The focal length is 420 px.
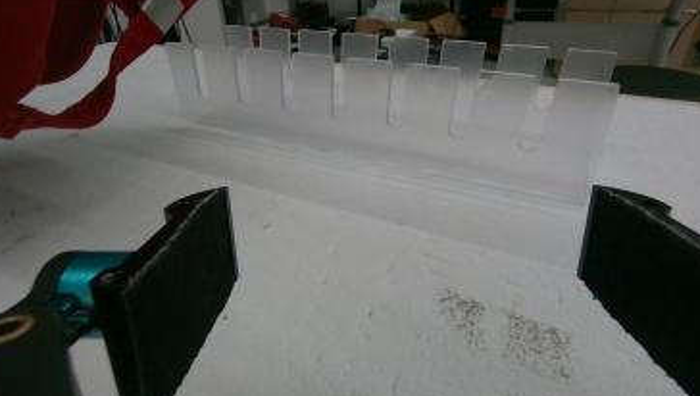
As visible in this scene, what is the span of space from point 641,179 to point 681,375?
0.209 meters

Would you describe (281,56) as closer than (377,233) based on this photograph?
No

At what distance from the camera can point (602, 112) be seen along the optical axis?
0.192 metres

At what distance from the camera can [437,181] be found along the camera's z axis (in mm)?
248

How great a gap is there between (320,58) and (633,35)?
1.816m

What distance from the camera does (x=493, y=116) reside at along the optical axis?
0.715 ft

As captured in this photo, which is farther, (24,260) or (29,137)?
(29,137)

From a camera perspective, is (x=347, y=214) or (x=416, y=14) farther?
(x=416, y=14)

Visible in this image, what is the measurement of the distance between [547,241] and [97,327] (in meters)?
0.188

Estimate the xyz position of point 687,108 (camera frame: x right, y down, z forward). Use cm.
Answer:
(27.0, -7.2, 32.3)

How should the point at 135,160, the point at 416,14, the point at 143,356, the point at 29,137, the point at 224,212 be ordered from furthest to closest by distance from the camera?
the point at 416,14 → the point at 29,137 → the point at 135,160 → the point at 224,212 → the point at 143,356

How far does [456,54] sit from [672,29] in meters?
1.718

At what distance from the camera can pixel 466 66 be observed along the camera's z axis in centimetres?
27.0

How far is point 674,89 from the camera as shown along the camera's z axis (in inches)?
37.77

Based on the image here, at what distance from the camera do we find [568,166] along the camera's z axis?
0.212 metres

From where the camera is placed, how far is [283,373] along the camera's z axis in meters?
0.148

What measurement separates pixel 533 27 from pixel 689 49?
740 millimetres

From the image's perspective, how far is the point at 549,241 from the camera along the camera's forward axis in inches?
7.78

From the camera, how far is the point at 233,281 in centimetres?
9.9

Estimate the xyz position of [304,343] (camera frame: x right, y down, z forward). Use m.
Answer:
(-0.017, 0.054, 0.158)

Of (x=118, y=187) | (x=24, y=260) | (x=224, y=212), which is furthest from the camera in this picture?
(x=118, y=187)

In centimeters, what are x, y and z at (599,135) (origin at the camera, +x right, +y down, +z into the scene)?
(12.1, -3.0, 19.7)

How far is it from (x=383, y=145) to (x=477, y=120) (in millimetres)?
62
